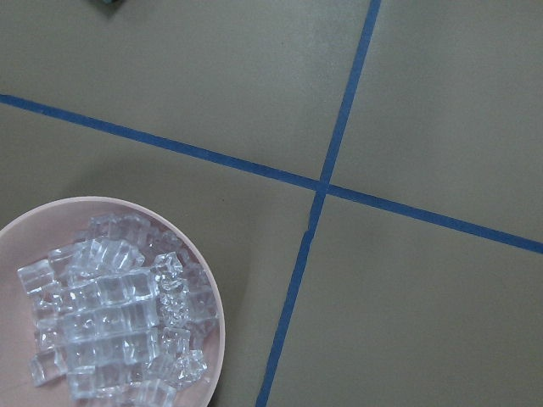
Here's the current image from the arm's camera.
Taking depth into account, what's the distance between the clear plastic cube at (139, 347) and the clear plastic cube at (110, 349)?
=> Estimated: 0.023 m.
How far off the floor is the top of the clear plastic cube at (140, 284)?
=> It reaches 0.063 m.
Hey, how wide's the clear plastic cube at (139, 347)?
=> Somewhere near 0.027 m.
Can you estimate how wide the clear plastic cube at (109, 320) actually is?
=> 0.025 m, roughly.
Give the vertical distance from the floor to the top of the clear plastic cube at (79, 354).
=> It reaches 0.059 m.
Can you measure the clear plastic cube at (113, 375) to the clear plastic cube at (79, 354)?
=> Looks like 0.033 m.
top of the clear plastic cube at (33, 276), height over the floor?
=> Its top is 0.057 m up.
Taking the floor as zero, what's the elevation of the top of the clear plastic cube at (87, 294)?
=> Its top is 0.061 m up.
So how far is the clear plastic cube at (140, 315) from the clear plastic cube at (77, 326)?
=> Around 0.054 m, point to point.
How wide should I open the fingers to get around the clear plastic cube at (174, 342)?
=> It measures about 0.024 m.
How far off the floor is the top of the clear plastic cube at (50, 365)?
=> Its top is 0.052 m up.
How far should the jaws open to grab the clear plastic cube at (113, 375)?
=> Close to 0.024 m.
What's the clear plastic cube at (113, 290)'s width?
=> It's about 0.020 m across.
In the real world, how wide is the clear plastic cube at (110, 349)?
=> About 0.023 m, judging by the image.
